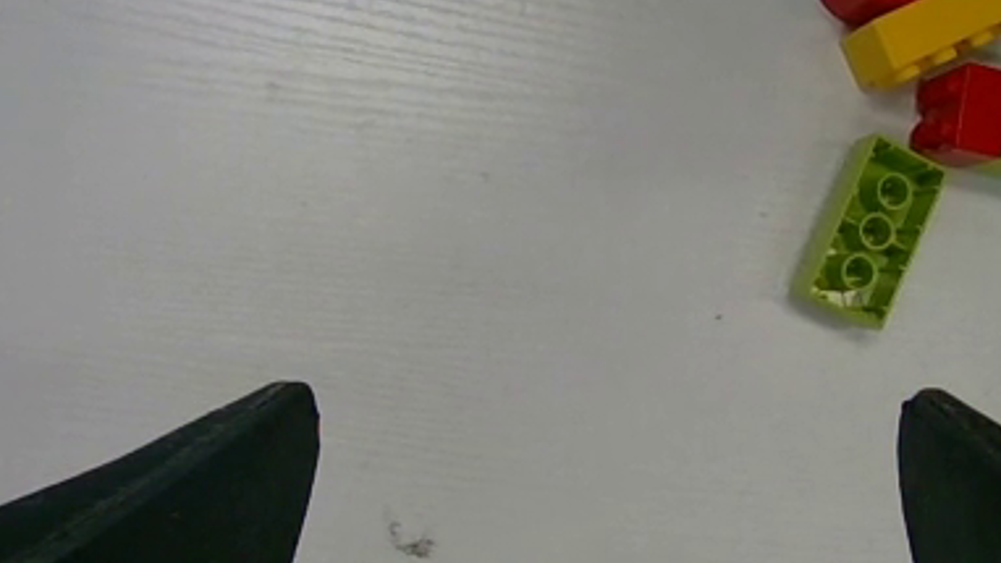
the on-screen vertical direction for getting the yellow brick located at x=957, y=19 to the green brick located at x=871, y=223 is down
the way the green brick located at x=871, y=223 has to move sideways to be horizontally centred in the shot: left.
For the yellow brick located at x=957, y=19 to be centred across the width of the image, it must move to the left.
